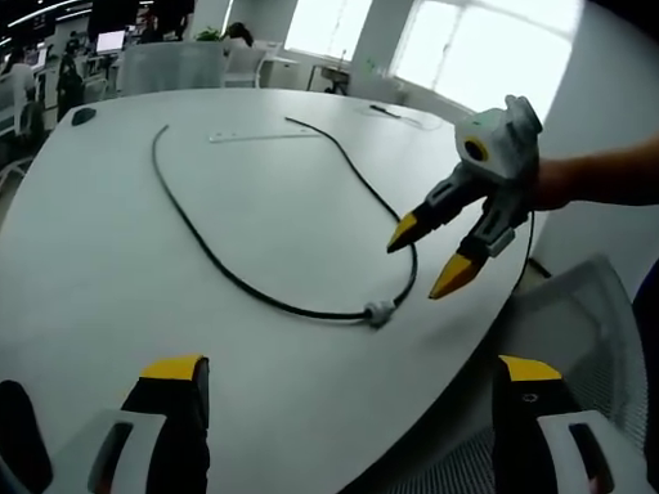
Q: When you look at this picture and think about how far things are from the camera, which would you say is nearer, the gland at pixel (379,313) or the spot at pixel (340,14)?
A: The gland at pixel (379,313).
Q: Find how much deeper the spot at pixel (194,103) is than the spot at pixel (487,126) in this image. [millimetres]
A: ~524 millimeters.
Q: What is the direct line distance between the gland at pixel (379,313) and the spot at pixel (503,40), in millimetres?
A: ~2950 millimeters.
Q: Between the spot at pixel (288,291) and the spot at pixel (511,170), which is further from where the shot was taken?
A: The spot at pixel (288,291).
